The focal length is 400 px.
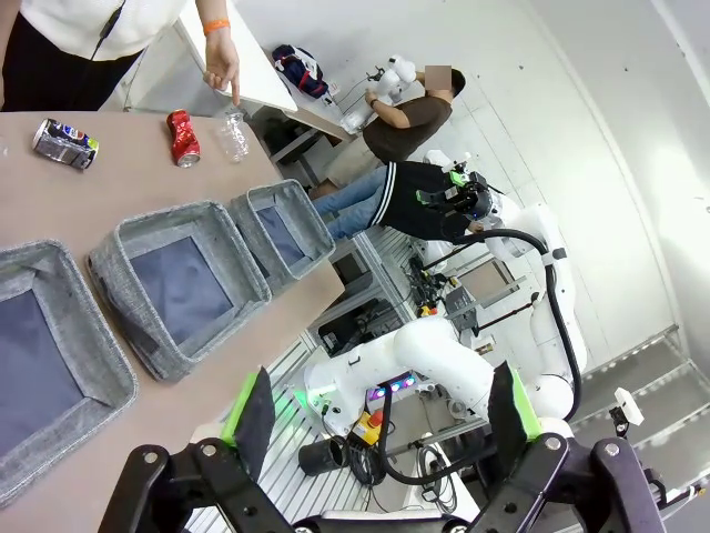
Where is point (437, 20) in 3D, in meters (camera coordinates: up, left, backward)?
(2.112, -0.657, -2.892)

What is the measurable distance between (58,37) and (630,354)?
170.63 inches

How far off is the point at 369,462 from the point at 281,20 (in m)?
2.432

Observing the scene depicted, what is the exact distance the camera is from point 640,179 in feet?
8.532

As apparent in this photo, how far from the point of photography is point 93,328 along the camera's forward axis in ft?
1.334

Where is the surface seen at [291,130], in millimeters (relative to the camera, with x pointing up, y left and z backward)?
(1263, 610, -3423)

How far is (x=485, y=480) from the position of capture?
2.302m

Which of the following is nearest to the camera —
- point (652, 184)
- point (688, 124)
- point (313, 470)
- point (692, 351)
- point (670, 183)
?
point (313, 470)

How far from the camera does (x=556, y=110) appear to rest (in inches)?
113.00

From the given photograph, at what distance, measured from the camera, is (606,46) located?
1971 millimetres

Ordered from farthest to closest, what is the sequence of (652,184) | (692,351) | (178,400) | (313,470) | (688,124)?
(692,351) > (652,184) > (688,124) > (313,470) > (178,400)

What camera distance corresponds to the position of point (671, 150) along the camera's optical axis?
188.7 centimetres

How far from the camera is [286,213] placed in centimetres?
106.9

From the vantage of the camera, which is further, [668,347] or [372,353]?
[668,347]

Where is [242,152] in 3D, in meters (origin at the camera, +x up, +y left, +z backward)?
(0.322, 0.317, -1.028)

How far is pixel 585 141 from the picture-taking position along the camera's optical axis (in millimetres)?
2860

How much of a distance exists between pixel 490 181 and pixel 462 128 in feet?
1.681

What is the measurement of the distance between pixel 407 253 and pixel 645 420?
2364 mm

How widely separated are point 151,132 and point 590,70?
118.55 inches

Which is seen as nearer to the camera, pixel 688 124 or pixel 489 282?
pixel 688 124

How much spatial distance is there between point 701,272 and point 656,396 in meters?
1.137

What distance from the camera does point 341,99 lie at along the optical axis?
3.321 meters

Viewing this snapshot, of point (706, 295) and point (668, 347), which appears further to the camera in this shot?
point (668, 347)
